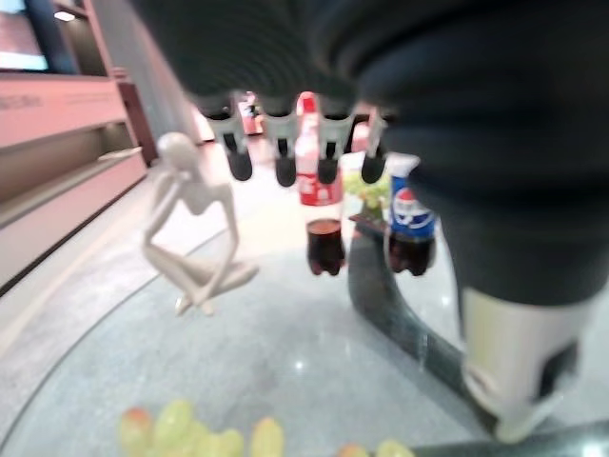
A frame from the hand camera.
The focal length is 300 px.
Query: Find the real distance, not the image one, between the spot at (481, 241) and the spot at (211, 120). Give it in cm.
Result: 11.0 cm
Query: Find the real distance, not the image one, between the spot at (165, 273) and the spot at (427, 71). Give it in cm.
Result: 38.5 cm
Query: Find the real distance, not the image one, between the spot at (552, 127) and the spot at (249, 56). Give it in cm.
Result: 6.4 cm
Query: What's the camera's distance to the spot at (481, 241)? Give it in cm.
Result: 5.3 cm
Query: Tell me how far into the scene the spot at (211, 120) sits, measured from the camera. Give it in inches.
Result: 4.8 in
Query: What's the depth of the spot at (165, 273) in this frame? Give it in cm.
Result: 37.1 cm
